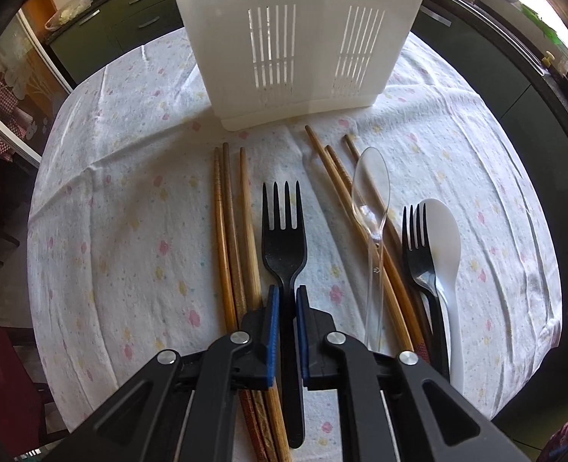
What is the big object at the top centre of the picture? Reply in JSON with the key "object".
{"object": "white slotted plastic container"}

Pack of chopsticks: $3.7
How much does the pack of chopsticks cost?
$3.7

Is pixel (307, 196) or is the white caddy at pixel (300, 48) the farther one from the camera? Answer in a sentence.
Of pixel (307, 196) and the white caddy at pixel (300, 48), the more remote from the camera is pixel (307, 196).

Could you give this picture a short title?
Gripper over a utensil-strewn table

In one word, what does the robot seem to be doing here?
Grasping

